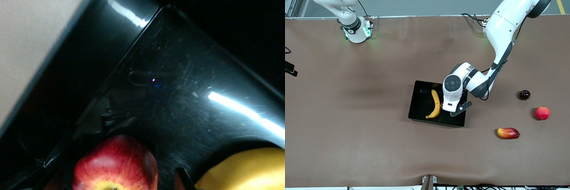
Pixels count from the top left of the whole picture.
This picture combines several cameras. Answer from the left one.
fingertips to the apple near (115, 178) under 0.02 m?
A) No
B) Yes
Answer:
A
